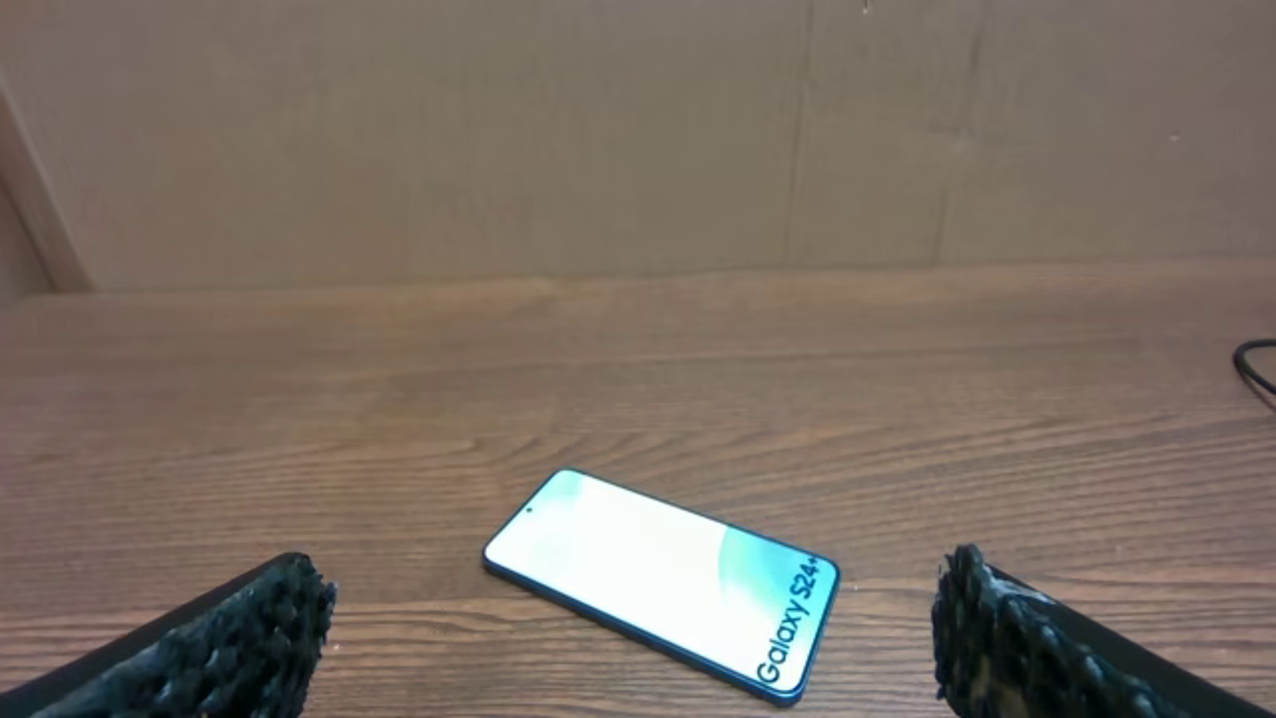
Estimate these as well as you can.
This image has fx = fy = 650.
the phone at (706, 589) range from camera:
0.282 m
